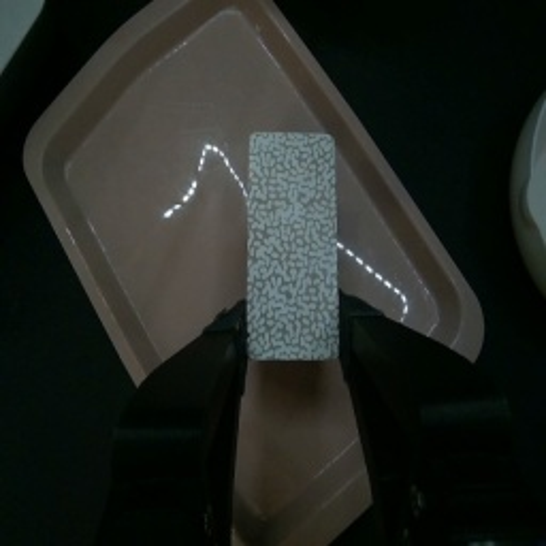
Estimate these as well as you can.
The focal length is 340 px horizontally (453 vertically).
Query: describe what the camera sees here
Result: Two dark gripper fingers hold a pale speckled rectangular block over a pinkish tray on a black surface, with a whitish rounded object partly visible at the right.
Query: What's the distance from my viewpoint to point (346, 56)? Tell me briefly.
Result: Approximately 17.9 cm.
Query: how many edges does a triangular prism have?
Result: A triangular prism has nine edges.
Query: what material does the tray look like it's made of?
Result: smooth glossy plastic, by the look of it
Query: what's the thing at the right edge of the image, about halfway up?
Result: part of a rounded whitish object, maybe a bowl
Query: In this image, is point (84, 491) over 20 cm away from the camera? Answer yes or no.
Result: No
